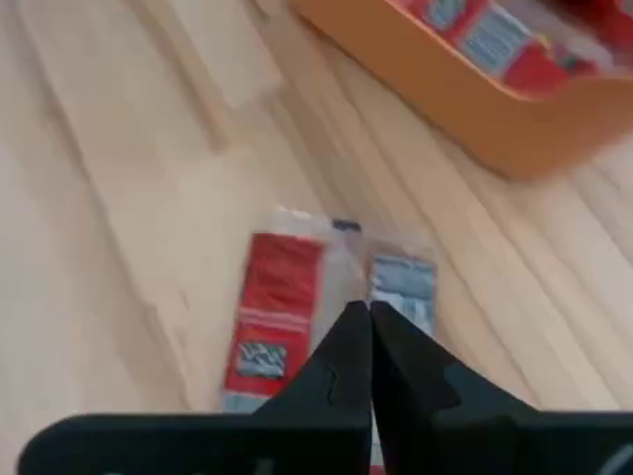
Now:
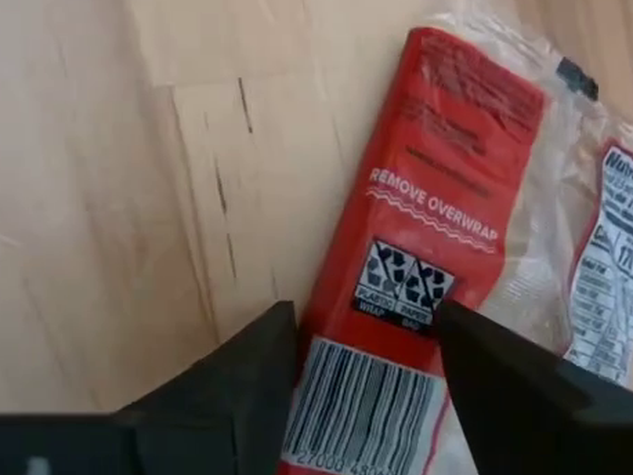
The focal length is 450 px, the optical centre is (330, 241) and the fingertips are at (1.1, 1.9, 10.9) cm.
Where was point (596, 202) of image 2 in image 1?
[369, 285]
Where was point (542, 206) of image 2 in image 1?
[332, 299]
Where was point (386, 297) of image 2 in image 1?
[254, 366]
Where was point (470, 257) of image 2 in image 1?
[293, 336]
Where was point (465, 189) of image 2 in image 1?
[285, 304]
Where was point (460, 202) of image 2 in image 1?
[284, 311]
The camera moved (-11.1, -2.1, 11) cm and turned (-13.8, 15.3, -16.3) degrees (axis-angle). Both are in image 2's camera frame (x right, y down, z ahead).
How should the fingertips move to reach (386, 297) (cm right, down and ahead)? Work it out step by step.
In image 1: (254, 366)
Lens distortion: small
With the camera's turn undone = (254, 366) rotated by (13.8, -15.3, 16.3) degrees = (108, 216)
Parallax in x = 108 - 386 = -278 px
Pixels from centre = 108 - 330 = -222 px
Depth = (focal length × move right - pixels from centre × move ahead) / parallax = (450 × (-11.1) - (-222) × 11) / (-278) = (-4995 - (-2442)) / (-278) = -2553 / (-278) = 9.2 cm
Right of the camera = (x - centre x) × depth / focal length = (386 - 330) × 9.2 / 450 = 1.1 cm
Down from the camera = (y - centre y) × depth / focal length = (297 - 241) × 9.2 / 450 = 1.1 cm
Offset = (right, down, depth) - fingertips = (1.1, 1.1, 9.2) - (1.1, 1.9, 10.9) = (0.0, -0.8, -1.7) cm
Between the fingers? maybe
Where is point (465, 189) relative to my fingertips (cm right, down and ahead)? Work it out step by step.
In image 1: (285, 304)
Lens distortion: small
With the camera's turn undone = (285, 304) rotated by (13.8, -15.3, 16.3) degrees = (157, 162)
Parallax in x = 157 - 465 = -308 px
Pixels from centre = 157 - 330 = -173 px
Depth = (focal length × move right - pixels from centre × move ahead) / parallax = (450 × (-11.1) - (-173) × 11) / (-308) = (-4995 - (-1903)) / (-308) = -3092 / (-308) = 10.0 cm
Right of the camera = (x - centre x) × depth / focal length = (465 - 330) × 10.0 / 450 = 3.0 cm
Down from the camera = (y - centre y) × depth / focal length = (189 - 241) × 10.0 / 450 = -1.2 cm
Offset = (right, down, depth) - fingertips = (3.0, -1.2, 10.0) - (1.1, 1.9, 10.9) = (1.9, -3.1, -0.9) cm
Between the fingers? no
